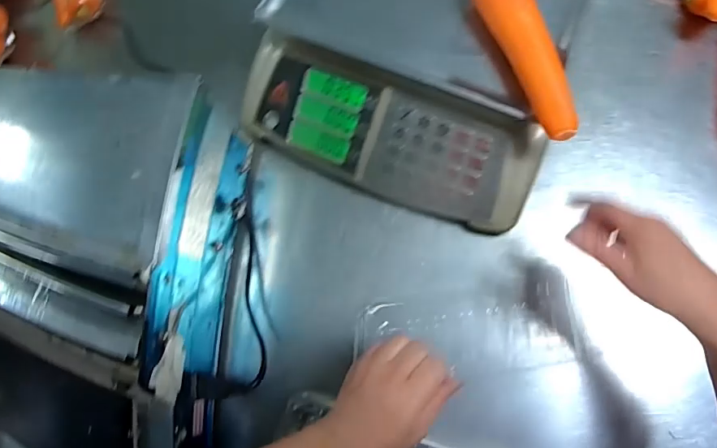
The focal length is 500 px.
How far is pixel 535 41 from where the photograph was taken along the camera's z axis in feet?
1.300

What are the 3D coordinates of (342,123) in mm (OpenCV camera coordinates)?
(-18, -107, 530)

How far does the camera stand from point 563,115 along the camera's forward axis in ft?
1.304

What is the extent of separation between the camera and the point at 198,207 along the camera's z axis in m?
0.459

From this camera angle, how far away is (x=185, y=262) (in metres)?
0.443

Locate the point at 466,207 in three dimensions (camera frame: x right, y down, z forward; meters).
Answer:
(0.110, -0.017, 0.505)

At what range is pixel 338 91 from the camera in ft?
1.709

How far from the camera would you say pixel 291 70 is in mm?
529

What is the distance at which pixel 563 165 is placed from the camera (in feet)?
1.735

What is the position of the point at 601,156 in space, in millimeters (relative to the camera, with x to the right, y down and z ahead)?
(276, -71, 520)

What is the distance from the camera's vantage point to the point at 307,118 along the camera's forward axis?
0.540m

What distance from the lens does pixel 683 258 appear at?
0.299 m
